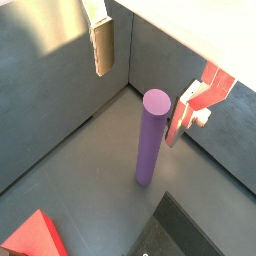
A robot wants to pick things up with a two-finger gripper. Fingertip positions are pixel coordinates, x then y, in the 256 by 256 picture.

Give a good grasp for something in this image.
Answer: [[132, 117], [173, 129]]

